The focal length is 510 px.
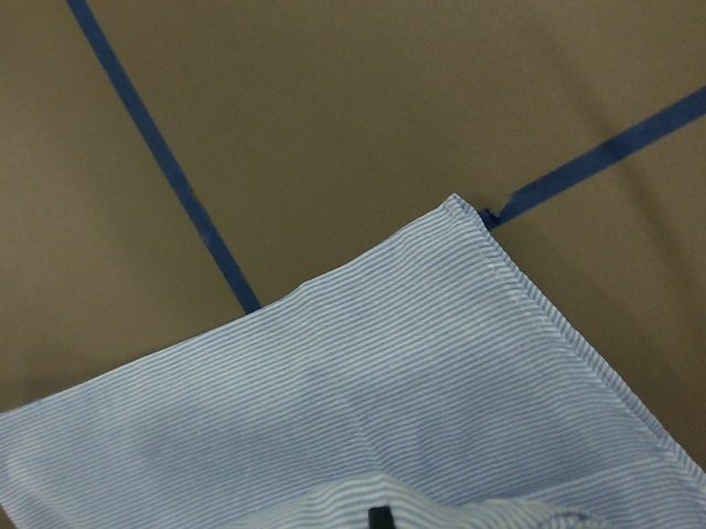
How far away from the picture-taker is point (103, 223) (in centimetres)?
27.1

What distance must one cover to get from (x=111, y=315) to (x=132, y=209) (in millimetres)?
60

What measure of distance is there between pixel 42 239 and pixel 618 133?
29.2 cm

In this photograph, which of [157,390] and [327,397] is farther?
[157,390]

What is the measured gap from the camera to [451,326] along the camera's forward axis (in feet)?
0.745

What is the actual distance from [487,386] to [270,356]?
104 mm

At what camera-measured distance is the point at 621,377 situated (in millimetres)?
215

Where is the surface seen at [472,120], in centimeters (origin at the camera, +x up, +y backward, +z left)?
(6.1, -22.0, -5.1)

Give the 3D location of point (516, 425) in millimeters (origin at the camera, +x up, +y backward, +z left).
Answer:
(-71, -223, -71)

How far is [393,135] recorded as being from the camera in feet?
0.749

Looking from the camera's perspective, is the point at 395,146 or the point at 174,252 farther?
the point at 174,252

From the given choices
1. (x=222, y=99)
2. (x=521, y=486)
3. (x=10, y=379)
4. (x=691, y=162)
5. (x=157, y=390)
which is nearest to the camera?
(x=691, y=162)

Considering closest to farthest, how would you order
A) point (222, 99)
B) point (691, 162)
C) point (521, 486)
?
point (691, 162) < point (521, 486) < point (222, 99)

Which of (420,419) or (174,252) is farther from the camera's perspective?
(174,252)

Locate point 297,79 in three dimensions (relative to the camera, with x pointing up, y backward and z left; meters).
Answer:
(0.084, -0.234, 0.026)

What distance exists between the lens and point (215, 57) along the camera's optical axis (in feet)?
0.799

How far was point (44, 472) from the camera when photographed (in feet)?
0.964

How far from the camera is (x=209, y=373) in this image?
0.860ft

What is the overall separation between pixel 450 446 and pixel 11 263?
25.9cm

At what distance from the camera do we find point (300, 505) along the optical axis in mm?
178

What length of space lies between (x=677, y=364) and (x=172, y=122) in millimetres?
254

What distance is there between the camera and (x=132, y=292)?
0.890 ft

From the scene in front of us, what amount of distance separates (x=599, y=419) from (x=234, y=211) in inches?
7.49
